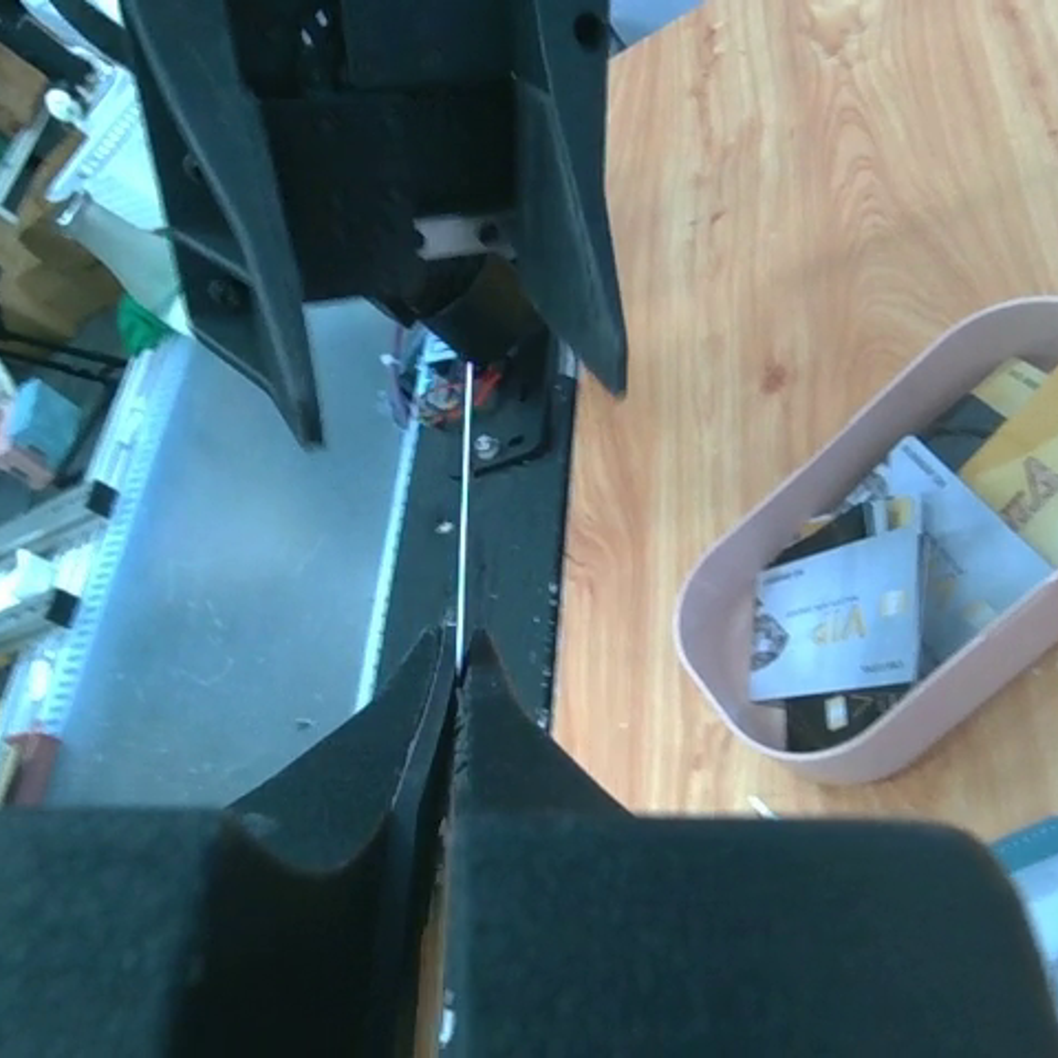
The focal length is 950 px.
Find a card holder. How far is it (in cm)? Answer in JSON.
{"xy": [1039, 329], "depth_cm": 34.7}
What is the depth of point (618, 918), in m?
0.031
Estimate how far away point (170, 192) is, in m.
0.216
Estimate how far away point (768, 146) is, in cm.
53.5
